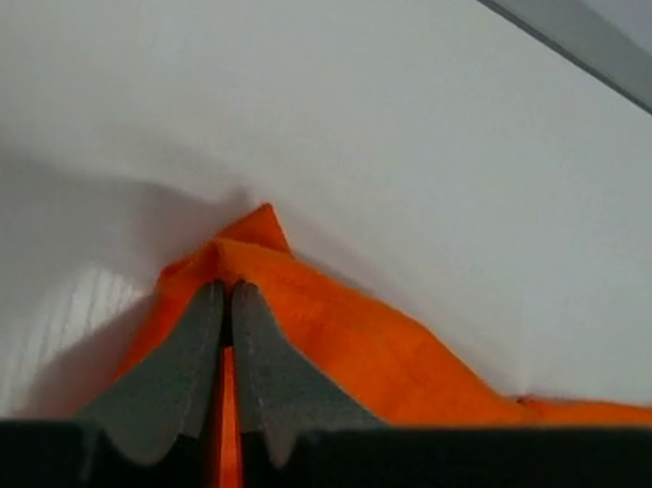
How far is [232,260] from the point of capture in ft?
0.608

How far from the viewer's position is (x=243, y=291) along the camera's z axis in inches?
5.40

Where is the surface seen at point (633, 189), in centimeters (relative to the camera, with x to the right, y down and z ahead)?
(14.0, -2.5, 34.0)

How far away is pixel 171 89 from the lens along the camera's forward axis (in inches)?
6.68

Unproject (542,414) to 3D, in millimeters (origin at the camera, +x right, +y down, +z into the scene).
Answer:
(92, 73, 317)

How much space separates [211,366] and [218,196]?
0.311 ft

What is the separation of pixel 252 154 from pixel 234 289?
62 mm

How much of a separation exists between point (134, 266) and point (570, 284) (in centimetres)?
21.3

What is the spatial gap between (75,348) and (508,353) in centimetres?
18.8

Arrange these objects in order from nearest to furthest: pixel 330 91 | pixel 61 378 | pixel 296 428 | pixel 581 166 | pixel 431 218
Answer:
pixel 296 428 < pixel 61 378 < pixel 330 91 < pixel 431 218 < pixel 581 166

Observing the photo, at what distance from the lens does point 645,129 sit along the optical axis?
33.7 centimetres

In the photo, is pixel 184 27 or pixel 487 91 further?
pixel 487 91

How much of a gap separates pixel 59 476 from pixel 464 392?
0.254 meters

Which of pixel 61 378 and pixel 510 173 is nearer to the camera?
pixel 61 378

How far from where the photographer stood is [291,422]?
78 millimetres

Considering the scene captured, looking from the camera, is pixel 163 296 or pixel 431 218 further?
pixel 431 218

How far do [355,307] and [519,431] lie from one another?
19.1cm

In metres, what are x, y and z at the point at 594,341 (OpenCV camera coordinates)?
(0.123, 0.045, 0.343)

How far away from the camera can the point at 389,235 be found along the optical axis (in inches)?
9.23

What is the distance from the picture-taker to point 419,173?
0.239m

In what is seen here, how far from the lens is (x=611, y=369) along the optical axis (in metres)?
0.362

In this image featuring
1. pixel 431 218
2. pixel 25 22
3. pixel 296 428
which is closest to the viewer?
pixel 296 428

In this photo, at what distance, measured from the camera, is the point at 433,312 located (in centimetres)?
25.9
